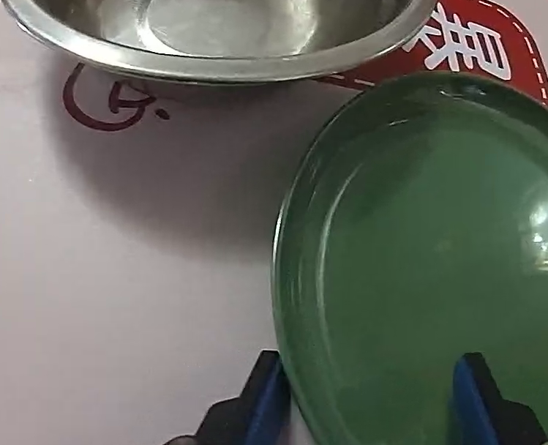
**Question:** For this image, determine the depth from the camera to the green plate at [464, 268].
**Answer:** 14.4 cm

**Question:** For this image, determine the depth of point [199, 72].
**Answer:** 9.9 cm

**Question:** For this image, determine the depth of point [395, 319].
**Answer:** 13.2 cm

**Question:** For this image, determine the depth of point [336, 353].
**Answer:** 12.4 cm

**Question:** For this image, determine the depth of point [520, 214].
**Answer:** 15.6 cm

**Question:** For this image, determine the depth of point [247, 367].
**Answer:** 12.7 cm

